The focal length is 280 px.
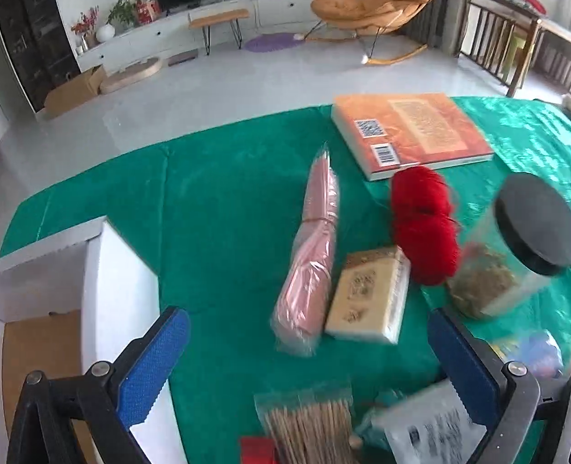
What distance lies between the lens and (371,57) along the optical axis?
1.552 meters

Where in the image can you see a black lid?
(513,242)

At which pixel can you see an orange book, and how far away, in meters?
(413, 133), 0.329 meters

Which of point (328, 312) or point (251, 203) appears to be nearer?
point (328, 312)

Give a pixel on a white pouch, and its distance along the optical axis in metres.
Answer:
[431, 434], 0.122 metres

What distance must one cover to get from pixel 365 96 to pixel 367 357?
34.9 cm

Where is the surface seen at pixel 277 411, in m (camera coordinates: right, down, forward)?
(-0.009, 0.139, 0.186)

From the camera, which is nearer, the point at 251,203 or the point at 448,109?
the point at 251,203

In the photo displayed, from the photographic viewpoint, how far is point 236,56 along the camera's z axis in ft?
6.012

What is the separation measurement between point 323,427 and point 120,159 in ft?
1.486

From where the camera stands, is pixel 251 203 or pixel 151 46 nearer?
pixel 251 203

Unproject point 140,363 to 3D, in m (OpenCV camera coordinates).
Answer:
(-0.046, 0.041, 0.073)

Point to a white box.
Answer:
(53,279)

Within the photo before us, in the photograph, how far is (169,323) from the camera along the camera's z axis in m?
0.097

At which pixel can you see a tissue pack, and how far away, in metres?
[369, 297], 0.203 metres

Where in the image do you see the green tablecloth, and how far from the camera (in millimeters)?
(221, 197), 325 millimeters

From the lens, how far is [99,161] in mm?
1319

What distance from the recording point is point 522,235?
0.439ft

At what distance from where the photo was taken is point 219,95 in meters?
1.500

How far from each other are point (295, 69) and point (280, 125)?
1.485m

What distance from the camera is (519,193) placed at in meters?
0.152

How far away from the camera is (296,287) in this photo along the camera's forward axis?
0.206m

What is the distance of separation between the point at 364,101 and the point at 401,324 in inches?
12.06
